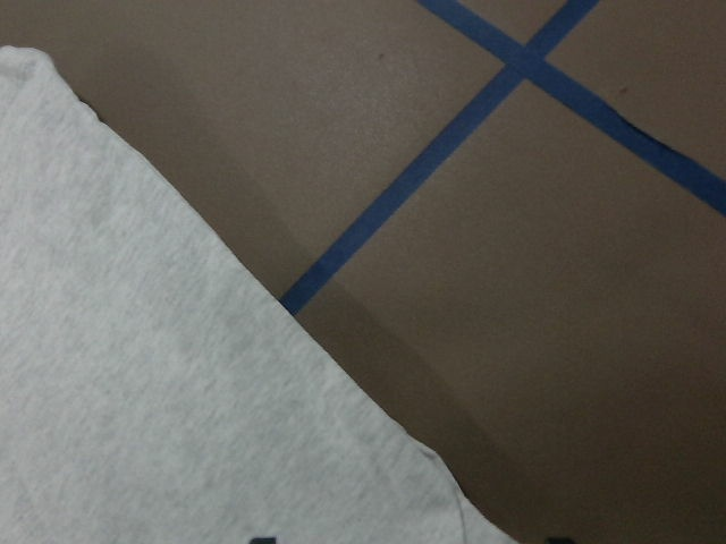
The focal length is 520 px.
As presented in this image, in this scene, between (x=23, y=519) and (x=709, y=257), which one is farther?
(x=23, y=519)

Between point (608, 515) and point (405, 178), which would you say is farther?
point (405, 178)

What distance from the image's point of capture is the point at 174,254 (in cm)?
23.2

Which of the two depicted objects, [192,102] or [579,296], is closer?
[579,296]

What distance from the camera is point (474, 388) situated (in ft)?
0.624

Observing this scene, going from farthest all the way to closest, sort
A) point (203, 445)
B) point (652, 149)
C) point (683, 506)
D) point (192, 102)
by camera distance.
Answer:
point (192, 102), point (203, 445), point (652, 149), point (683, 506)

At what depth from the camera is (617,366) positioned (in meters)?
0.178

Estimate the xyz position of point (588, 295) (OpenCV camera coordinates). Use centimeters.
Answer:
(7.9, 0.9, 18.6)

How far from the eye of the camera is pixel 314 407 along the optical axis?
20.4 cm

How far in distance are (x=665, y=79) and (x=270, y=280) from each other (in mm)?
172

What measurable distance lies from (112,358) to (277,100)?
139 millimetres

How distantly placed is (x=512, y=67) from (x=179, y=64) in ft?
0.536

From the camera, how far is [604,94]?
20.0 centimetres

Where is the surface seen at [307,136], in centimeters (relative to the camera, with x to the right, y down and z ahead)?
(-2.5, -6.0, 23.4)

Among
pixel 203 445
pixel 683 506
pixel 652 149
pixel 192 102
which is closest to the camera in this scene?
pixel 683 506

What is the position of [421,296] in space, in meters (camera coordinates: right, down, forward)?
(0.022, 0.010, 0.203)

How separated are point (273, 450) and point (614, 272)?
14.3 centimetres

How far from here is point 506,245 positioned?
198mm

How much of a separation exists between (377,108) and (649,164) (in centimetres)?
10.9

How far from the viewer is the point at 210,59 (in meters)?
0.260

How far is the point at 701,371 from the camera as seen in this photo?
171mm

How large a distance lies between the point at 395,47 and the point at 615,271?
133 mm

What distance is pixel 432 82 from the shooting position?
222mm
